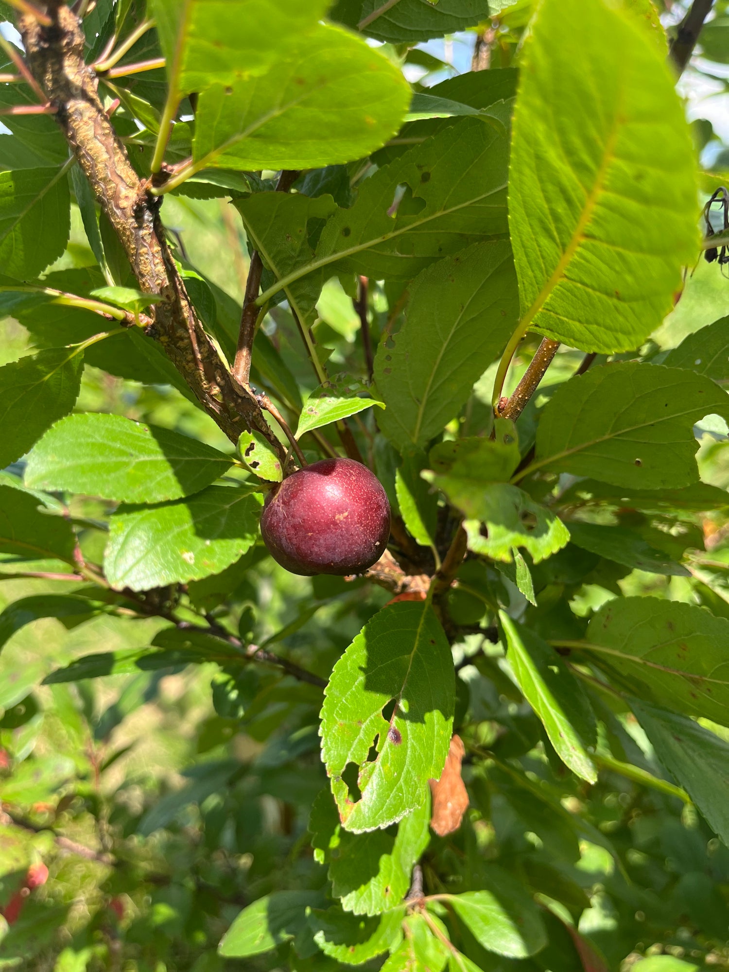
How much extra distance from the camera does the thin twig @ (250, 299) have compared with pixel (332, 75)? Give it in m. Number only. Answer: 0.048
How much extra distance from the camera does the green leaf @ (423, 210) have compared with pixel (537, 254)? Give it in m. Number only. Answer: 0.028
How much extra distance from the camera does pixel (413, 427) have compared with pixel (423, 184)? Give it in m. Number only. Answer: 0.030
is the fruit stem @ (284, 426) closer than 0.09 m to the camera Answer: no
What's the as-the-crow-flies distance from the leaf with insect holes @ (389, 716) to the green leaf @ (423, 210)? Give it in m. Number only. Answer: 0.102
